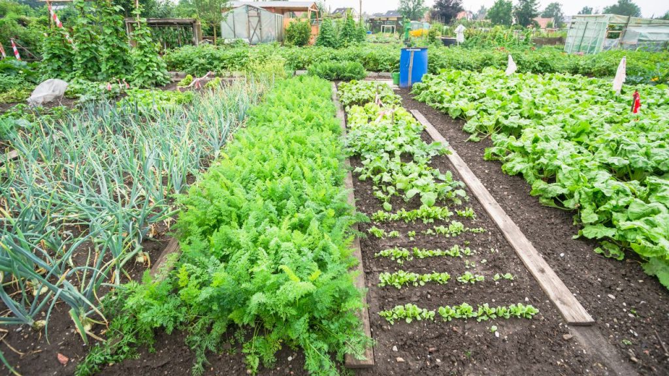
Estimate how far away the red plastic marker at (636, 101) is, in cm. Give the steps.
Edge pixels: (637, 90), (635, 113)
Actual size across the line of sight ≈ 32.0 cm
Apparent size = √((637 - 635)² + (113 - 90)²) = 23 px
Focal length ≈ 330 px
Depth = focal length × actual size / apparent size = 330 × 32.0 / 23 = 459.1 cm
